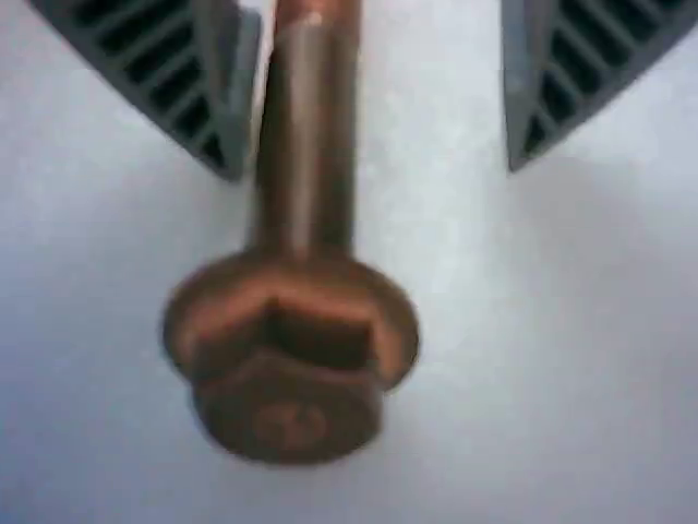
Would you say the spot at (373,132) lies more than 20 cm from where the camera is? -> no
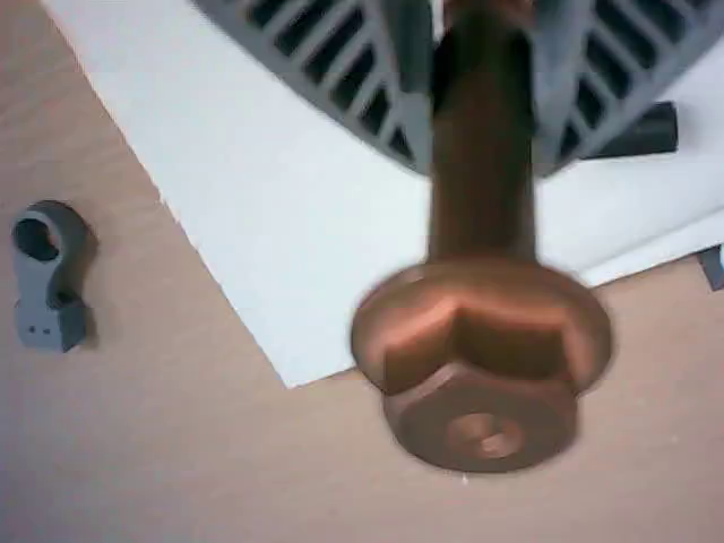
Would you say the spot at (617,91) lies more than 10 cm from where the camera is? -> no
